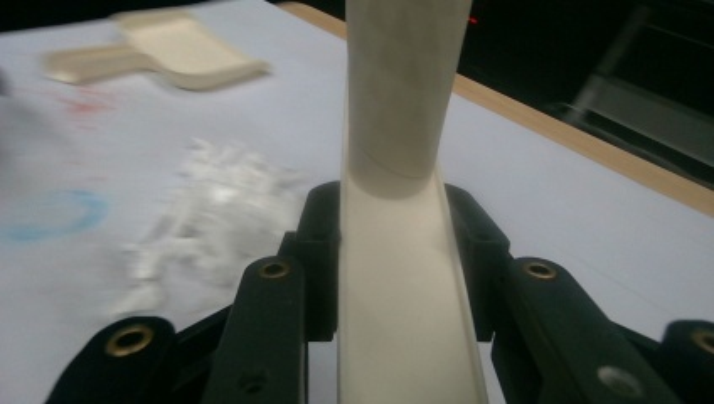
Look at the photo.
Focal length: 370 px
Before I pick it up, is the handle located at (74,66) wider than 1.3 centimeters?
yes
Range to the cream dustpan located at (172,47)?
roughly 41.5 centimeters
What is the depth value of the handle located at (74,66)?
roughly 33.5 centimeters
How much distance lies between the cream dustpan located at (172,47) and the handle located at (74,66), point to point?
roughly 10.8 centimeters
